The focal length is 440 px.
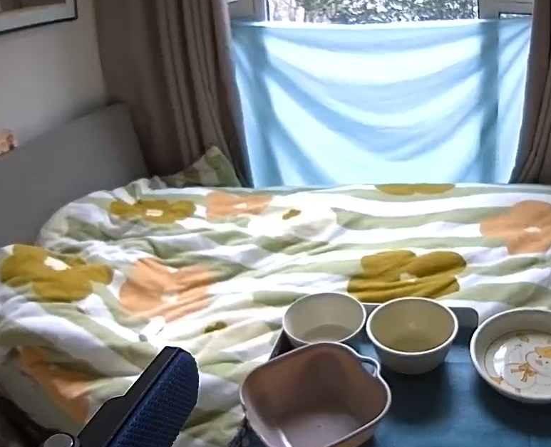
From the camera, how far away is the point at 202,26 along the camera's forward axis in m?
1.570

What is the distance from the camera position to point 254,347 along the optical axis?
0.855 m

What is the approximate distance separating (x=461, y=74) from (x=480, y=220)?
0.641 metres

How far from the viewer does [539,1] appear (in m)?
1.095

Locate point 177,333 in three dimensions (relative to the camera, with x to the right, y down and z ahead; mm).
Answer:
(-228, 240, 948)

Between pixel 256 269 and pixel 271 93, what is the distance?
2.821 feet

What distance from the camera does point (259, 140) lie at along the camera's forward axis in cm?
183.3

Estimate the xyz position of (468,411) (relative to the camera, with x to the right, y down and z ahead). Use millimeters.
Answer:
(212, 219, 436)

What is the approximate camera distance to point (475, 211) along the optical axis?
3.881ft

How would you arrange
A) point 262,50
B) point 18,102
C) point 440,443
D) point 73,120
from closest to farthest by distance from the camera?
point 440,443
point 18,102
point 73,120
point 262,50

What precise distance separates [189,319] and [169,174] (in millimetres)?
1020

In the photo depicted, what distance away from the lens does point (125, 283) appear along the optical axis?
1.069 m

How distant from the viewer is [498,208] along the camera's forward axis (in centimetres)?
116.3

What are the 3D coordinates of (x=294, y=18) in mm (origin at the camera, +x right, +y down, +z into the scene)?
(42, -805, 1602)

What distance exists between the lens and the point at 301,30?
1591 millimetres

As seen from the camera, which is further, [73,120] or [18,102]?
[73,120]

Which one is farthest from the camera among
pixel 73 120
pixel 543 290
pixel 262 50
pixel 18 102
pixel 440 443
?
pixel 262 50

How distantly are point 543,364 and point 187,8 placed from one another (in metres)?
1.608

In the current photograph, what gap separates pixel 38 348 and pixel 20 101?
900 mm

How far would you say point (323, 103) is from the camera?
167.7 centimetres

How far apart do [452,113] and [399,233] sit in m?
0.650

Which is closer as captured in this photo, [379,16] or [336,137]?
[379,16]

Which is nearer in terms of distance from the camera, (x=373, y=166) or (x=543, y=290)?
(x=543, y=290)
